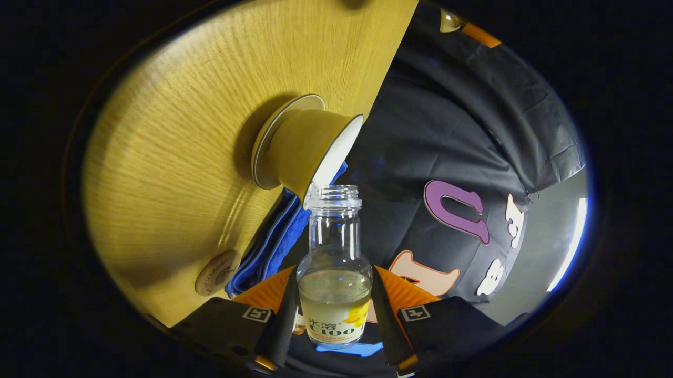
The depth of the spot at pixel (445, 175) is 54.5 centimetres.
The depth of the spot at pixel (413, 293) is 8.2 centimetres.
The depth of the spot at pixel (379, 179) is 63.5 centimetres.
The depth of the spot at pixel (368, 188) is 65.1 centimetres.
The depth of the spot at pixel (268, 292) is 8.4 centimetres.
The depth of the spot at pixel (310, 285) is 10.1 centimetres.
